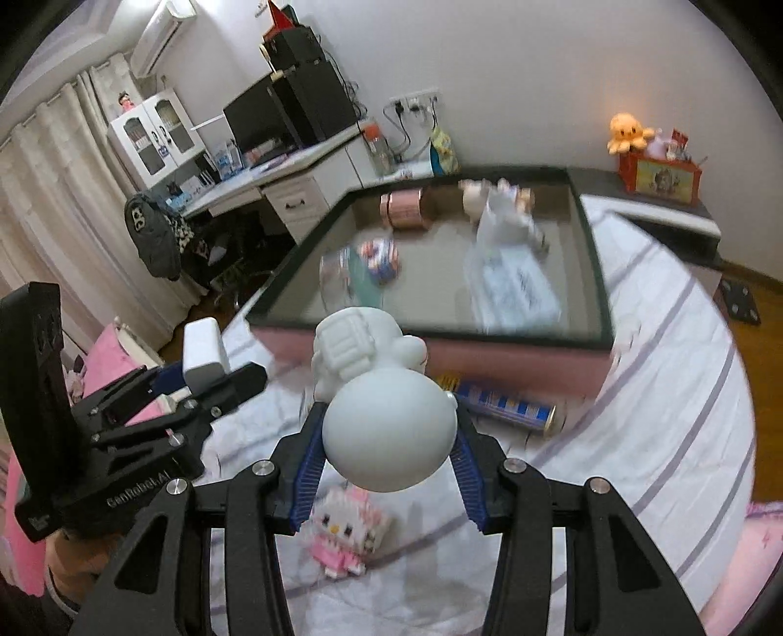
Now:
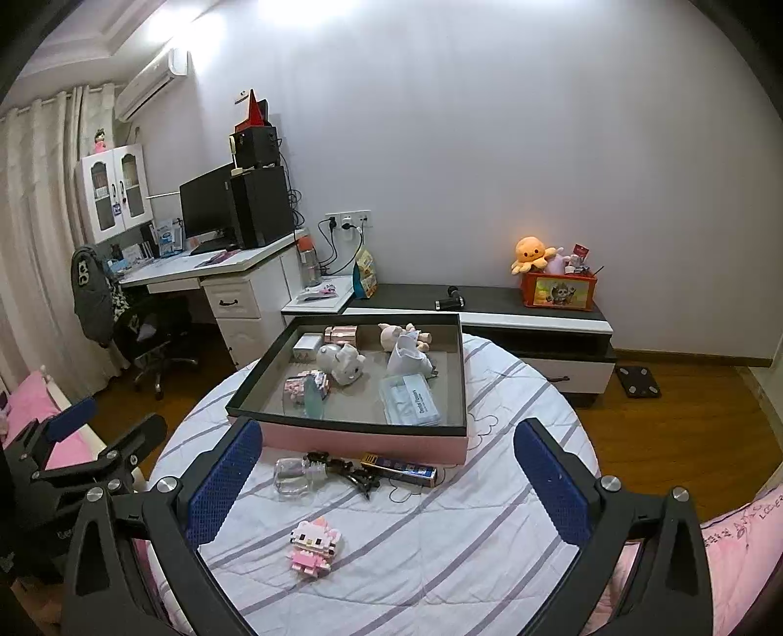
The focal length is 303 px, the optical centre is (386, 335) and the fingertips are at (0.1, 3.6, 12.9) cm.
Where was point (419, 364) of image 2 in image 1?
[524, 232]
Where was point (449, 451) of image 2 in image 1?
[576, 372]
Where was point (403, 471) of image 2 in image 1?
[500, 408]
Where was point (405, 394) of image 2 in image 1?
[505, 277]
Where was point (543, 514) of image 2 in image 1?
[695, 499]
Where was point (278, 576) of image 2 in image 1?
[295, 566]
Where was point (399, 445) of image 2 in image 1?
[495, 361]
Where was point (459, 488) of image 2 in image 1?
[588, 442]
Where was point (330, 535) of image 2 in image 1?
[369, 521]
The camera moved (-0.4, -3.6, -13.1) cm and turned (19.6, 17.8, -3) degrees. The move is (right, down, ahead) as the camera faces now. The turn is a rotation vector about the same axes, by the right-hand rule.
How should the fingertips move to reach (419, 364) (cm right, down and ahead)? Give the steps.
Match in image 1: (524, 232)
Lens distortion: too large to triangulate
Depth ≈ 39.1 cm
Right of the camera = (x − centre x) × depth / focal length = (419 − 386) × 39.1 / 303 = 4.3 cm
Down from the camera = (y − centre y) × depth / focal length = (364 − 335) × 39.1 / 303 = 3.7 cm
Offset = (right, down, depth) − fingertips = (4.3, 3.7, 39.1) − (0.1, 3.6, 12.9) = (4.2, 0.1, 26.2) cm
Between the fingers? no
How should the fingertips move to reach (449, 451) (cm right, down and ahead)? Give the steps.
Match in image 1: (576, 372)
Lens distortion: too large to triangulate
Depth ≈ 29.0 cm
Right of the camera ≈ 6.5 cm
Down from the camera ≈ 11.9 cm
Offset = (right, down, depth) − fingertips = (6.5, 11.9, 29.0) − (0.1, 3.6, 12.9) = (6.4, 8.3, 16.1) cm
Between the fingers? no
